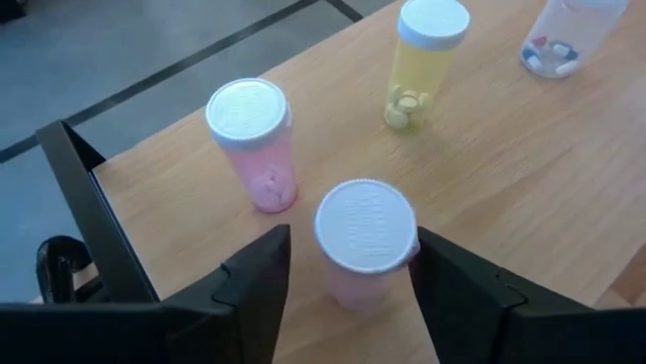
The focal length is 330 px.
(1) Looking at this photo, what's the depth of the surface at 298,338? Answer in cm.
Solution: 12.4 cm
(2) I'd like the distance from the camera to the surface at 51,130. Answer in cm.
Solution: 13.6 cm
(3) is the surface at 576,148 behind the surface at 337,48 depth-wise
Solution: No
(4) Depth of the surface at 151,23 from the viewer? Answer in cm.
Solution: 175.6 cm
